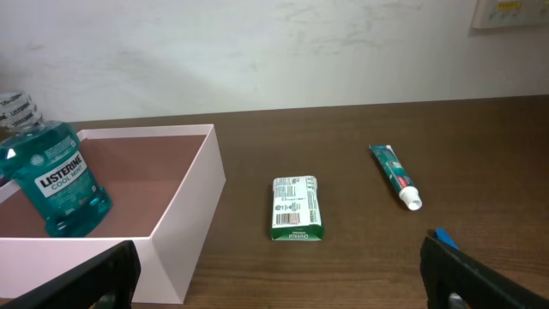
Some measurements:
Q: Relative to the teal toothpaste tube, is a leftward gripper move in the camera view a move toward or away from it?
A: away from
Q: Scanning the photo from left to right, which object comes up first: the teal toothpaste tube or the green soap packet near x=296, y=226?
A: the green soap packet
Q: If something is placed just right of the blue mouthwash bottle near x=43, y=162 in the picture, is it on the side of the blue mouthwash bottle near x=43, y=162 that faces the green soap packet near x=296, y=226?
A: yes
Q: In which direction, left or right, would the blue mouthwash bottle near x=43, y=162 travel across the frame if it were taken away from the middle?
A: left
